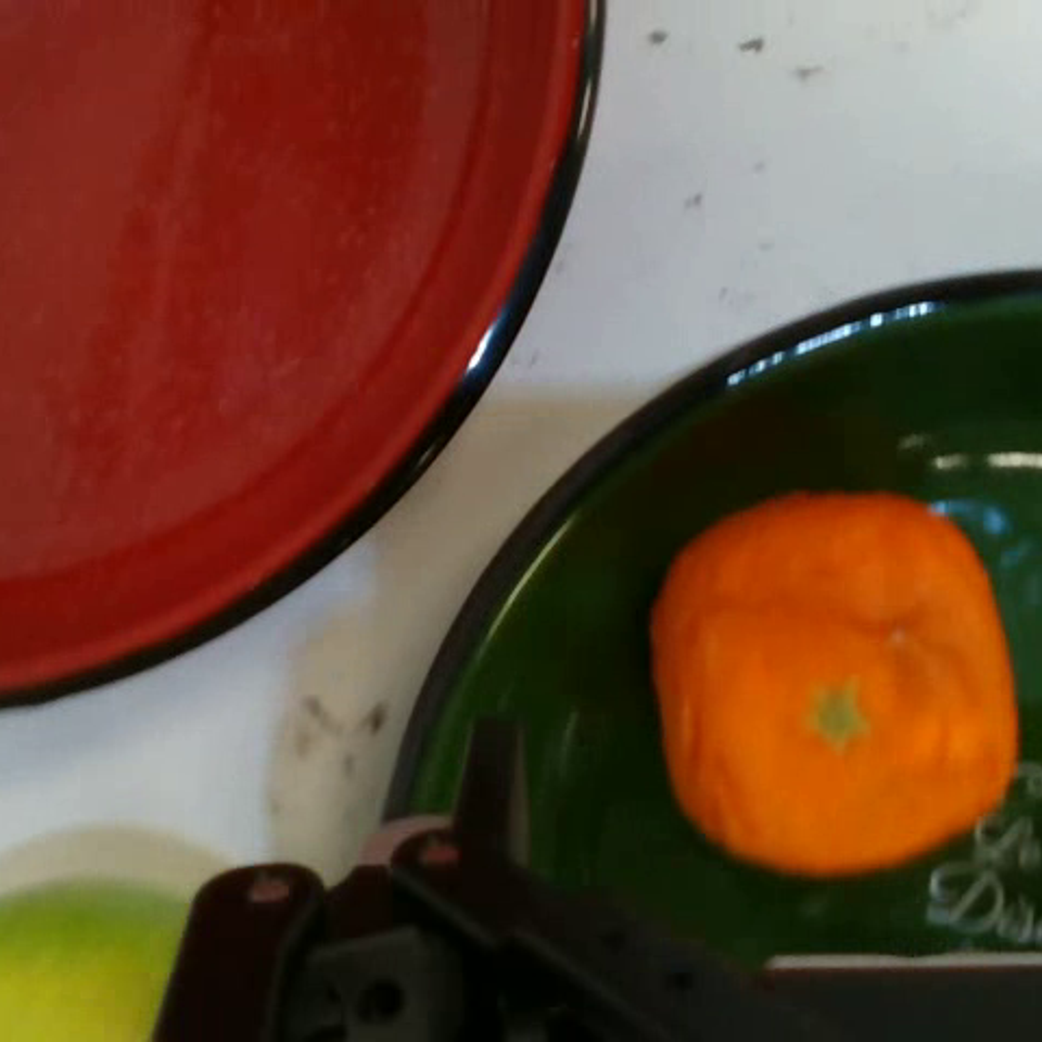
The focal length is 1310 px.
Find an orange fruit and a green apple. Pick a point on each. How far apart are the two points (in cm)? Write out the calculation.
Orange fruit: pixel (834, 682), depth ≈ 19.7 cm
Green apple: pixel (68, 960), depth ≈ 19.6 cm
Offset in the image plane ≈ 12.1 cm
Depth offset = 19.7 - 19.6 = 0.1 cm
Straight-line distance = √(offset in the image plane² + depth offset²) = √(12.1² + 0.1²) = 12.1 cm
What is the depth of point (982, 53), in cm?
25.1
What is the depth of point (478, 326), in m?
0.223
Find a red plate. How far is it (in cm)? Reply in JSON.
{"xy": [211, 250], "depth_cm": 25.6}
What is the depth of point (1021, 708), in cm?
23.9
